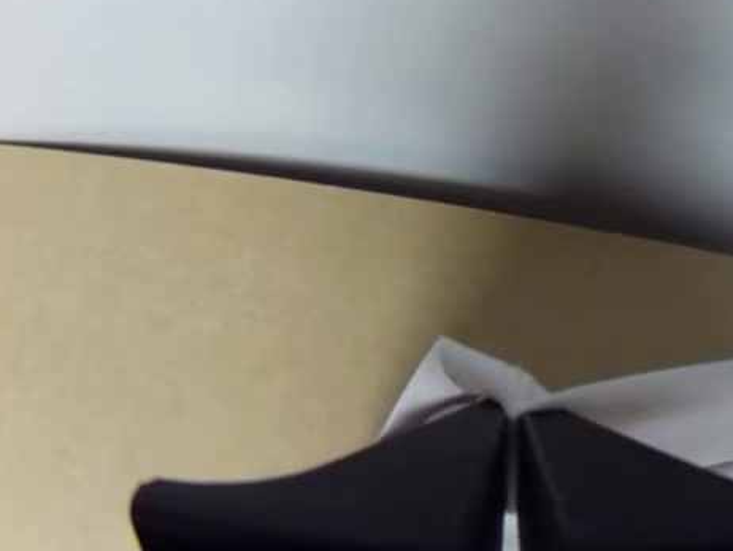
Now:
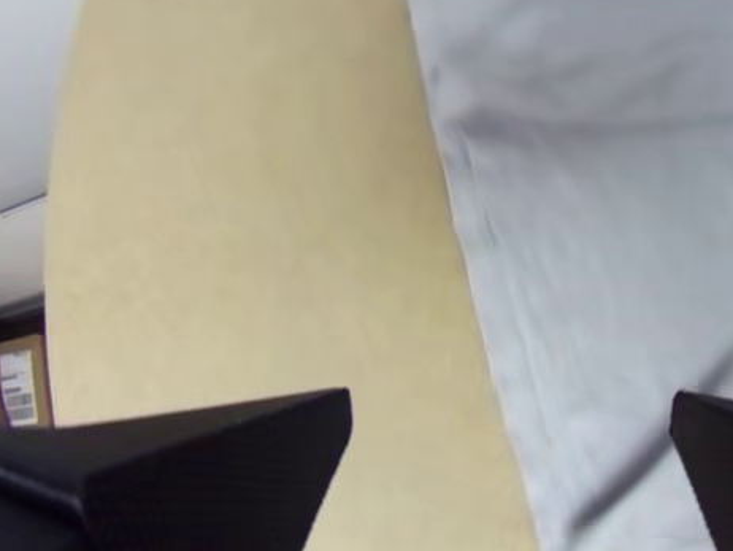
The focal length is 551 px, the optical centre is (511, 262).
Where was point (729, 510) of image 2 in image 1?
on the gripper
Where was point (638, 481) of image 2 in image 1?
out of view
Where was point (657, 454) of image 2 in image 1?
out of view
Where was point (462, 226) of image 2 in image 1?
out of view
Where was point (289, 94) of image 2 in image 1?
out of view
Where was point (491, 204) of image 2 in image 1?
out of view
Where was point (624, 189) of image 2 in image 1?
out of view
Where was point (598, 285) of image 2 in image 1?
out of view
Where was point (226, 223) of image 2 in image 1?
out of view
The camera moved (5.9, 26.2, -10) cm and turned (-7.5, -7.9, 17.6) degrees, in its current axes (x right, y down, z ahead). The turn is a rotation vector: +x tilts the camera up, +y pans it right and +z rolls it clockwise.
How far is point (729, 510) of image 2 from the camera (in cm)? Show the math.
In image 1: it moves with the camera, so can't triangulate
Depth ≈ 8.1 cm
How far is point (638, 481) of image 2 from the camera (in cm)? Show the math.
In image 1: out of view, so can't triangulate
Depth ≈ 26.3 cm
